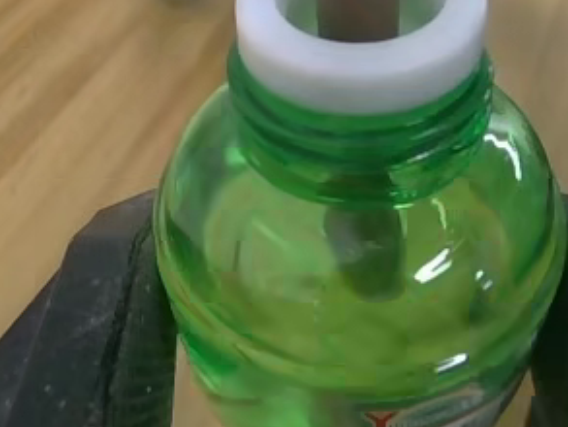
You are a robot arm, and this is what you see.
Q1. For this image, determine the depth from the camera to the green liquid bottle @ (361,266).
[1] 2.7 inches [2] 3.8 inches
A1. 1

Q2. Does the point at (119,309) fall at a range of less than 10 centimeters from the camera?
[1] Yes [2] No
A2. 1

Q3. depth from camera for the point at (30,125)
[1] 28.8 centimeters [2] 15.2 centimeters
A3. 1

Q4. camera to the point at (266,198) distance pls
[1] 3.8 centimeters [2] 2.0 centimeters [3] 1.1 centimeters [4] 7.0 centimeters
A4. 4

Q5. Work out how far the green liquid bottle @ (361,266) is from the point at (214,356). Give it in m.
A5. 0.019 meters

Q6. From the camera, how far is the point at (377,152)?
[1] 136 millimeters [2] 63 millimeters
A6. 2

